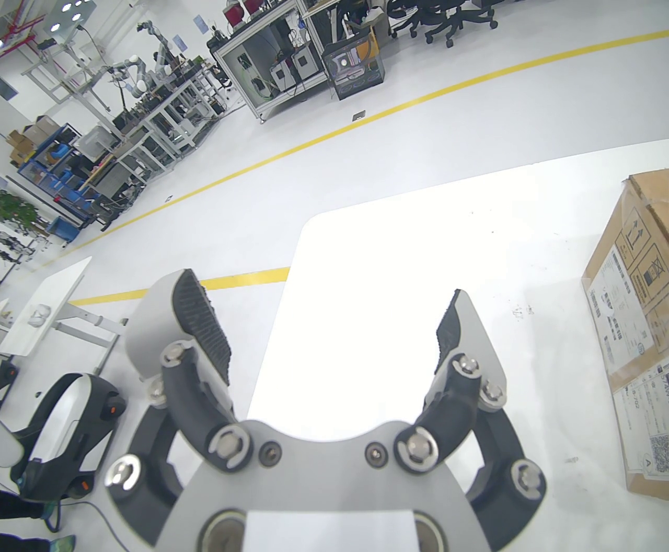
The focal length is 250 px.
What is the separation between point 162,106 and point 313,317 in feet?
16.196

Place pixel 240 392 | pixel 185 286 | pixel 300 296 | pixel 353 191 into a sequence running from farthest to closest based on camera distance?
pixel 353 191, pixel 240 392, pixel 300 296, pixel 185 286

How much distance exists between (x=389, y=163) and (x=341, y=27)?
1.791m

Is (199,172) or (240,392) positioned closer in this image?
(240,392)

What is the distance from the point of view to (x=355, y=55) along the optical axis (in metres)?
2.158

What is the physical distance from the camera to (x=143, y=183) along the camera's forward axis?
169.76 inches

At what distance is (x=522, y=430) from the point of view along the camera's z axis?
0.835 ft

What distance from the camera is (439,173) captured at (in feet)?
4.358

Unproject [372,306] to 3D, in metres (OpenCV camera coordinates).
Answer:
(0.079, 0.047, 0.417)

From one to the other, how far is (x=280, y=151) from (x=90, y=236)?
435.9 centimetres

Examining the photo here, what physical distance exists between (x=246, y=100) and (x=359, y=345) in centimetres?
356.4

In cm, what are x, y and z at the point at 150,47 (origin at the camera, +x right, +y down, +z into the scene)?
(-326.9, -429.7, 424.0)

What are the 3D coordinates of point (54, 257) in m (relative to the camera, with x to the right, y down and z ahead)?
(-5.707, -0.426, 4.873)

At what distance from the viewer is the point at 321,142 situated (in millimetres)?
2114

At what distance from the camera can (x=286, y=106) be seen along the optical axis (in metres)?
3.073

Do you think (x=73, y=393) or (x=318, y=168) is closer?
(x=73, y=393)

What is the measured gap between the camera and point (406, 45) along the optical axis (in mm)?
2524

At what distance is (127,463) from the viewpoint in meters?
0.065

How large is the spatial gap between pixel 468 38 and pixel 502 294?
2.933 metres

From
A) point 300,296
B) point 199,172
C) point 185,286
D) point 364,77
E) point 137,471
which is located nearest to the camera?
point 137,471

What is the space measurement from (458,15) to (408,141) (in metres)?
1.718

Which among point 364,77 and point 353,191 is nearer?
point 353,191

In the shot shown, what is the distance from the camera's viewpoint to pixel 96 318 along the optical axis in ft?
4.439
